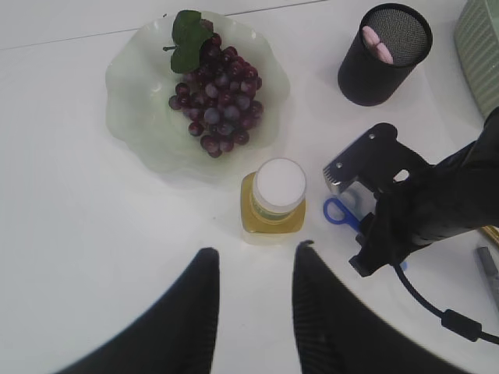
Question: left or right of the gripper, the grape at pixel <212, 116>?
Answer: Left

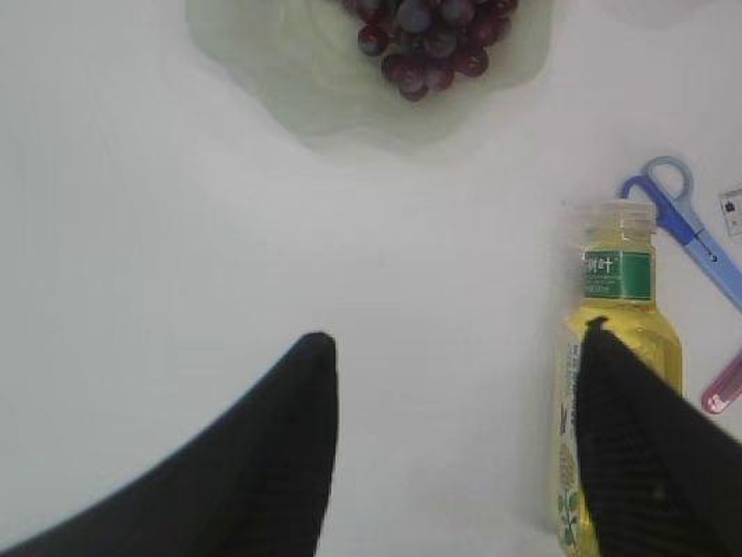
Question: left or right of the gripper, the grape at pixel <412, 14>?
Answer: Left

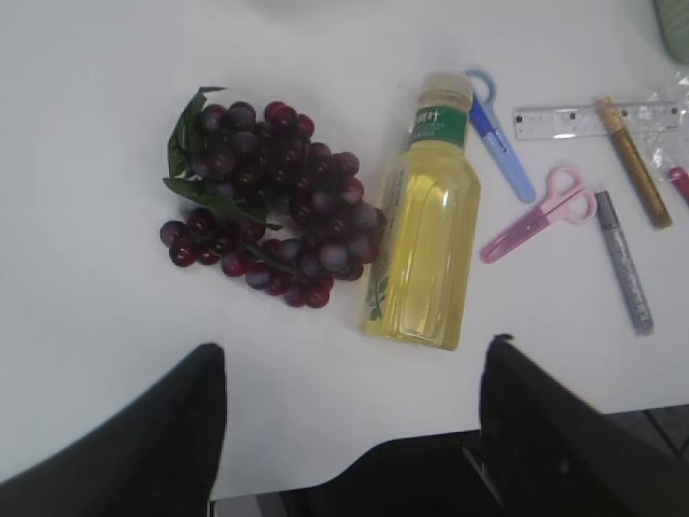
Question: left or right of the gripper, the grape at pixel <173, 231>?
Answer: Left

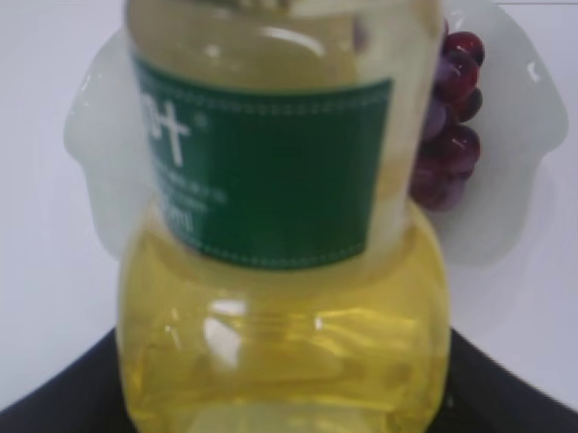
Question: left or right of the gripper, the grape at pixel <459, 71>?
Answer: Right

